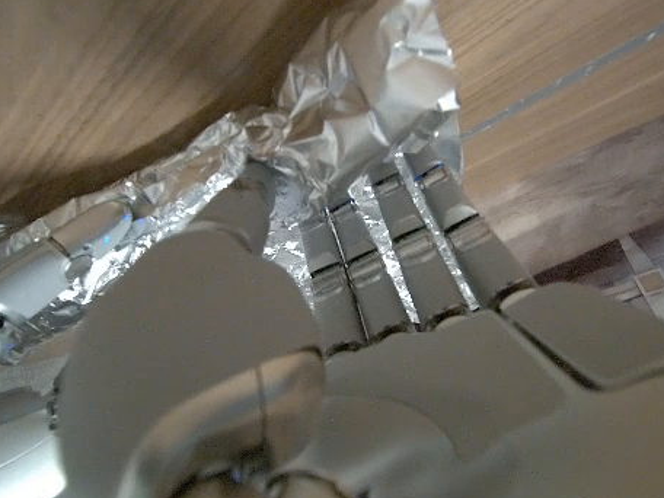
Operator: Please report how much more distance separates the camera from the spot at [468, 19] than from the spot at [107, 85]. Use millimeters. Answer in JSON.
Robot: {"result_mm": 26}
Operator: What distance is the spot at [325, 35] from the camera at (millimeters)? Answer in JSON.
Robot: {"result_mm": 115}
Operator: Let me check the distance from the spot at [107, 85] to the spot at [144, 449]. Use millimeters. Answer in JSON.
Robot: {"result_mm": 135}
Operator: What distance separates the spot at [325, 35] from the spot at [565, 72] (millimeters)? Answer in JSON.
Robot: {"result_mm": 209}
